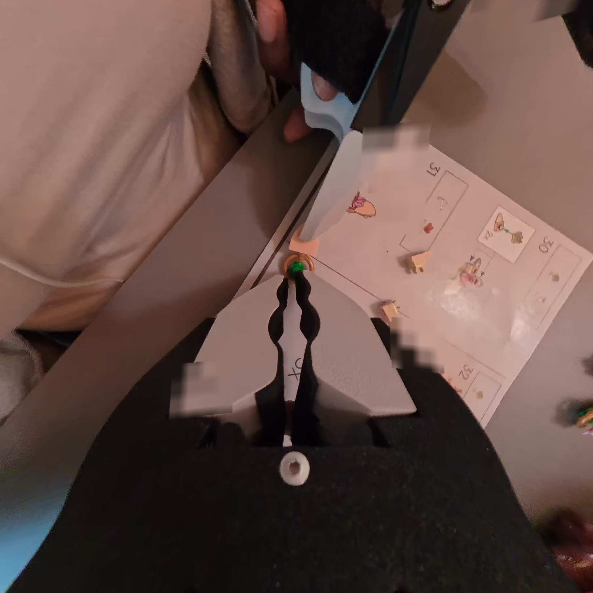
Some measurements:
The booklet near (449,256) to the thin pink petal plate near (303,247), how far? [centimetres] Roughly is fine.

9 cm.

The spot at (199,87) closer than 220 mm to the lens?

Yes.

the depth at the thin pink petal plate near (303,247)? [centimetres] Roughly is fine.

15 cm.

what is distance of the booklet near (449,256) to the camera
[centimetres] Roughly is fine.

16 cm.

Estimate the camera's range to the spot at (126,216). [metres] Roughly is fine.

0.12 m.

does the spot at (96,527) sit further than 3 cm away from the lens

Yes.

